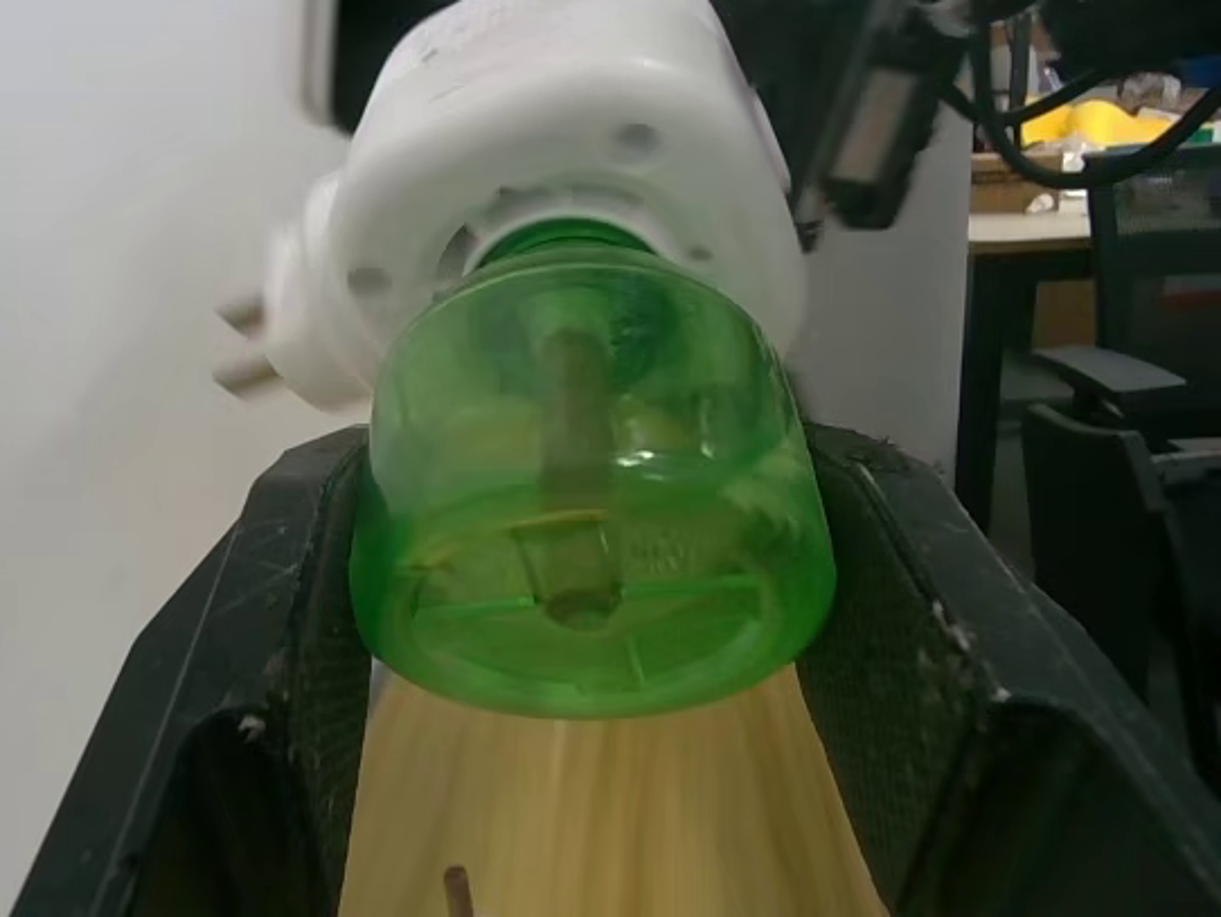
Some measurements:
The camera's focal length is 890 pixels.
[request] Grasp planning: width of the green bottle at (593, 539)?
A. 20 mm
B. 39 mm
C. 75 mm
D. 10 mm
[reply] B.
